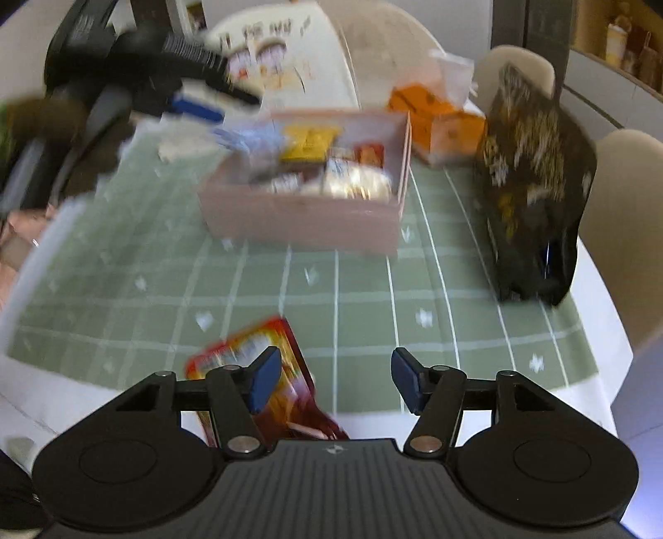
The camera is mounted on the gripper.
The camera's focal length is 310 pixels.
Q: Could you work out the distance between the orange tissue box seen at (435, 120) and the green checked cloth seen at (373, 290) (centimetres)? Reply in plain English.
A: distance from the orange tissue box seen at (435, 120) to the green checked cloth seen at (373, 290) is roughly 23.0 centimetres
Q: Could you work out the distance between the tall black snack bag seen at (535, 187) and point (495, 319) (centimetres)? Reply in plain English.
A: distance from the tall black snack bag seen at (535, 187) to point (495, 319) is roughly 11.4 centimetres
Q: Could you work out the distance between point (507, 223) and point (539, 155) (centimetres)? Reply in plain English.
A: distance from point (507, 223) to point (539, 155) is roughly 6.5 centimetres
